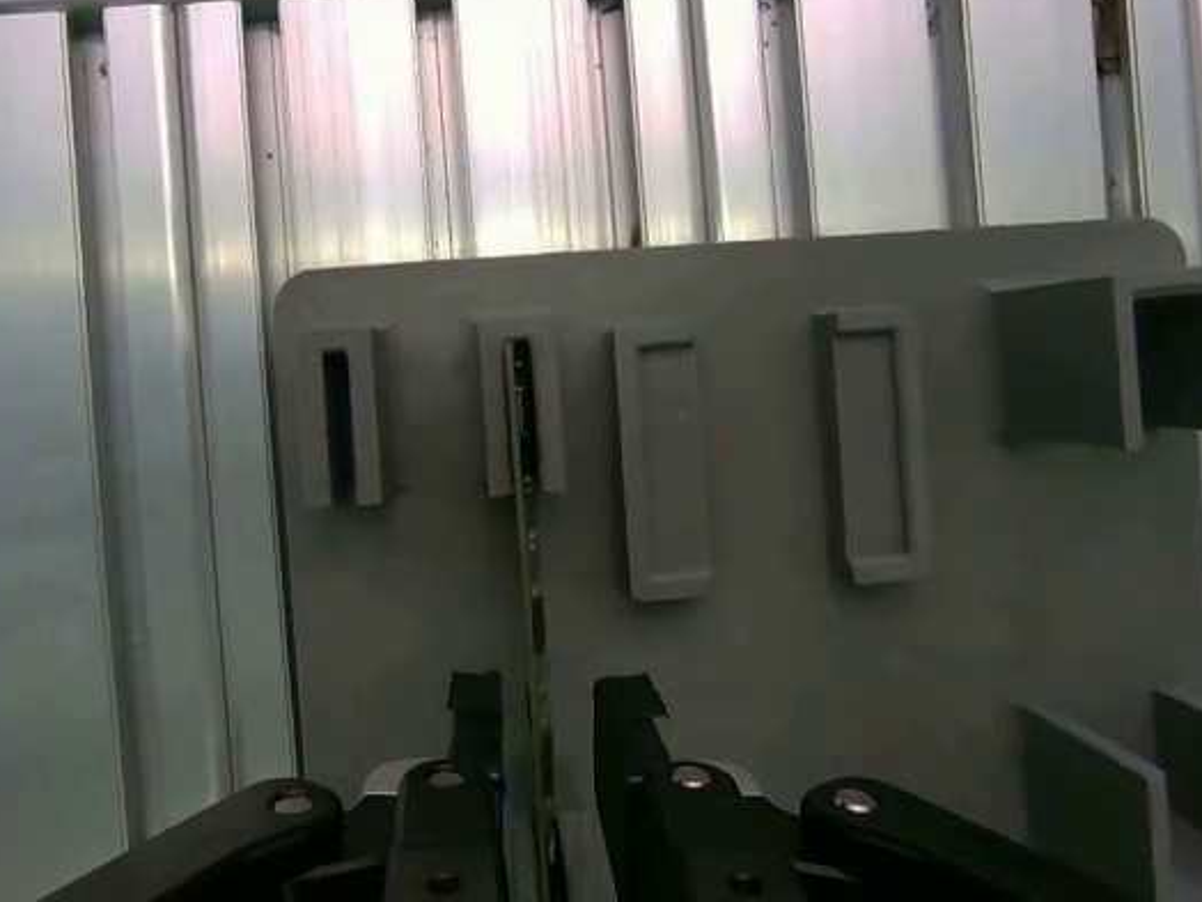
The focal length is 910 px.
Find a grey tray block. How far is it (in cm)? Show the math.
Pixel: (1109, 361)
Edge pixels: (1109, 275), (1119, 447)
Size in the image = √((1119 − 1109)² + (447 − 275)²) = 172 px
Actual size ≈ 3.2 cm
Distance from the camera = focal length × actual size ÷ size in the image = 910 × 3.2 ÷ 172 = 16.9 cm
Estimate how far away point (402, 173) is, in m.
0.207
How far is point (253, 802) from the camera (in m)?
0.107
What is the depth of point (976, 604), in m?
0.201
